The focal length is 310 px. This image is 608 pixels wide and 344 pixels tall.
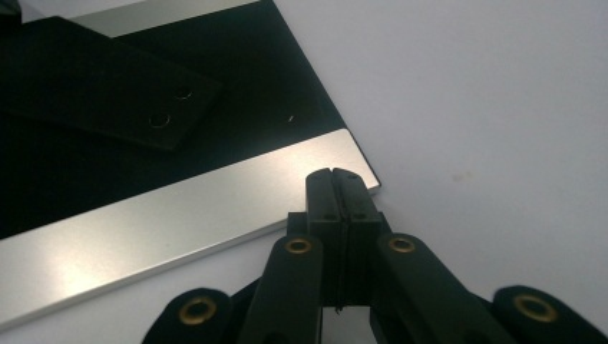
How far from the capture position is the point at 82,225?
3.68 inches

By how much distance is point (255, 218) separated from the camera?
3.71 inches

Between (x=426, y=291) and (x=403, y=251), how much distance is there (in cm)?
1.2

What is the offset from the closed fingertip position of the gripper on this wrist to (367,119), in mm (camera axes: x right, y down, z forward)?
(19, -29, 25)

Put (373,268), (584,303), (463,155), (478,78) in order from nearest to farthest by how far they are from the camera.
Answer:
(373,268)
(584,303)
(463,155)
(478,78)

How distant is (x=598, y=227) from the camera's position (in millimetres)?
110

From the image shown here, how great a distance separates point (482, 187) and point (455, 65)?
6.8 centimetres

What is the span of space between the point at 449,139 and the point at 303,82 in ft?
0.219

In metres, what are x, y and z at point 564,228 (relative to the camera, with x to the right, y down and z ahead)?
(0.093, 0.020, 0.111)

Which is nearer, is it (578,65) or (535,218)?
(535,218)

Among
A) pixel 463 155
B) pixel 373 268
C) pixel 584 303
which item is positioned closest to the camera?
pixel 373 268

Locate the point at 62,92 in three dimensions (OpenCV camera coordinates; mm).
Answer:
(-100, -33, 129)

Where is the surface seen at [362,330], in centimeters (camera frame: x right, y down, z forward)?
(1.5, 4.1, 8.0)

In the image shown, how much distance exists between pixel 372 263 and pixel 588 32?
7.30 inches

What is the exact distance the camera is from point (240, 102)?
128mm

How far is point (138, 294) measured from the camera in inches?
3.36

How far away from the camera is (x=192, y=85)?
0.434 feet

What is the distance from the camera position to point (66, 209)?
9.6 cm

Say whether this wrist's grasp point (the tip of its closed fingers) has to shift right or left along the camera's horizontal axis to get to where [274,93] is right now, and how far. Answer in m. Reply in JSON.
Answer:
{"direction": "left", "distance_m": 0.021}

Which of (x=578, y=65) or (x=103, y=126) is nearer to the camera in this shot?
(x=103, y=126)

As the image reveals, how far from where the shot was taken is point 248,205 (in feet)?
0.315

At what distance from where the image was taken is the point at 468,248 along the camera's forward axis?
107mm

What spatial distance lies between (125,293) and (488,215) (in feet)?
0.398

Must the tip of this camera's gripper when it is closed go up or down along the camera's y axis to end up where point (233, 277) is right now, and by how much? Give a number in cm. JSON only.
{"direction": "down", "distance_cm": 2.3}

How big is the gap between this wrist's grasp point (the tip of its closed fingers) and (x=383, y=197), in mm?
23
